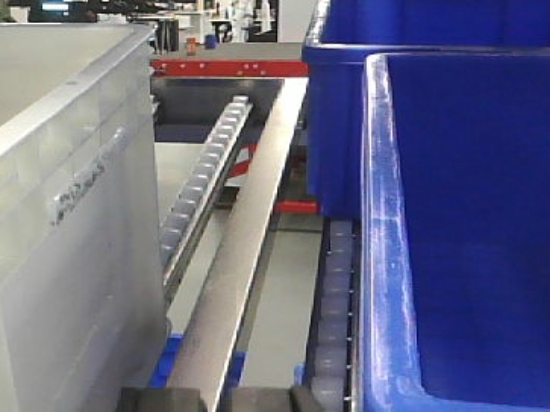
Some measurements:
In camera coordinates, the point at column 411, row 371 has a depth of 232 millimeters.
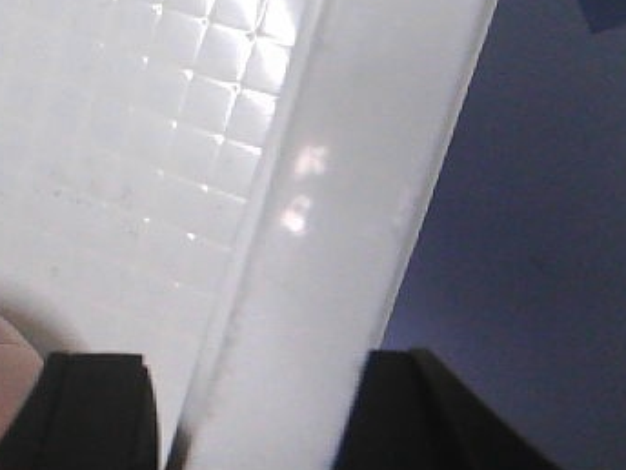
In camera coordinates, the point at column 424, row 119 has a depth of 87 millimeters.
